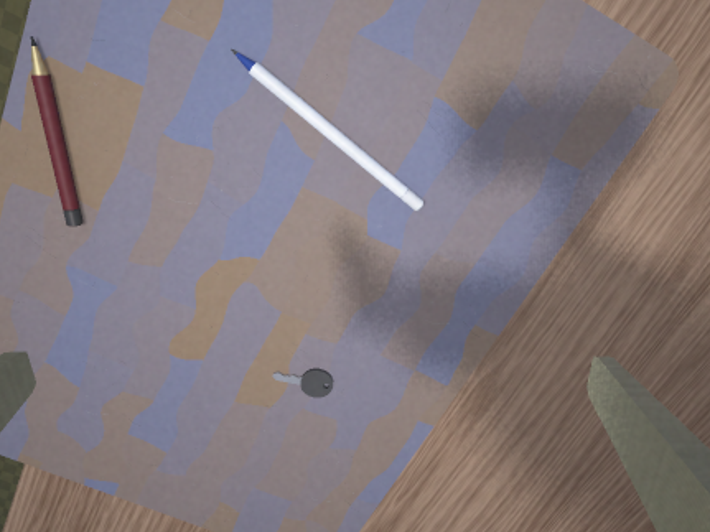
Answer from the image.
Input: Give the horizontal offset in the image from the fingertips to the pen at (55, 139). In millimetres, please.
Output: left by 177 millimetres
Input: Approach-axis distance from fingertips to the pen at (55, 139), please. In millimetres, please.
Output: 229 millimetres
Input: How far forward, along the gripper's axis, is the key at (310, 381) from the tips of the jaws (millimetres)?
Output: 228 millimetres
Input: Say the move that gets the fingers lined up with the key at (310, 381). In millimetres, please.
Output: left by 35 millimetres, then down by 181 millimetres
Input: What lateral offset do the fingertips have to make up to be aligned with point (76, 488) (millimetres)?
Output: left by 231 millimetres
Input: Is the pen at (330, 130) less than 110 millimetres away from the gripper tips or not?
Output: no
